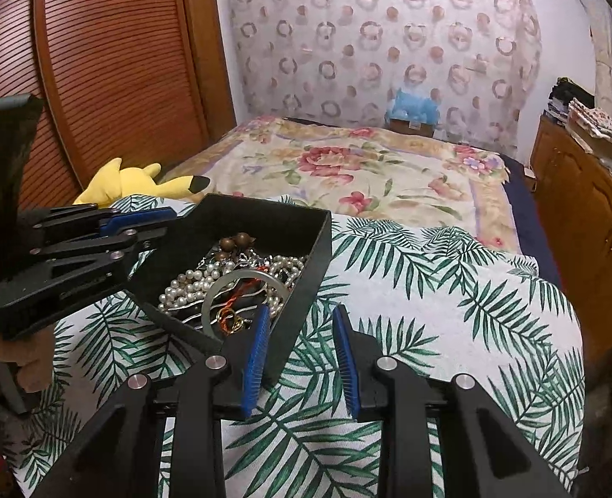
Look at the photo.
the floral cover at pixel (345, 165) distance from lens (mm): 976
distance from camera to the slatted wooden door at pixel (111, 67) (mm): 598
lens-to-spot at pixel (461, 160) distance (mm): 972
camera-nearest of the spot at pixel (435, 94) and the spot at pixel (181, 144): spot at pixel (181, 144)
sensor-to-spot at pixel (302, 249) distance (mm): 238
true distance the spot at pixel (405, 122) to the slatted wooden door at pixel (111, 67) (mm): 1699
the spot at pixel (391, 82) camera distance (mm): 1524
